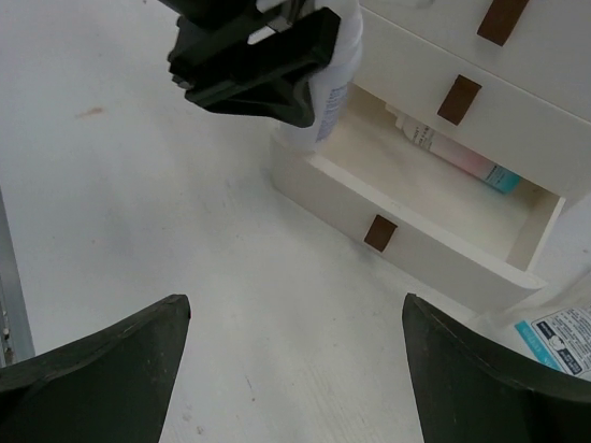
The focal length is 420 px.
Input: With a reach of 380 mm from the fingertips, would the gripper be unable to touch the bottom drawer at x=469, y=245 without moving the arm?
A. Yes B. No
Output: B.
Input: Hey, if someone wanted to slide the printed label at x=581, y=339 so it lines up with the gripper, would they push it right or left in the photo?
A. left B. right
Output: A.
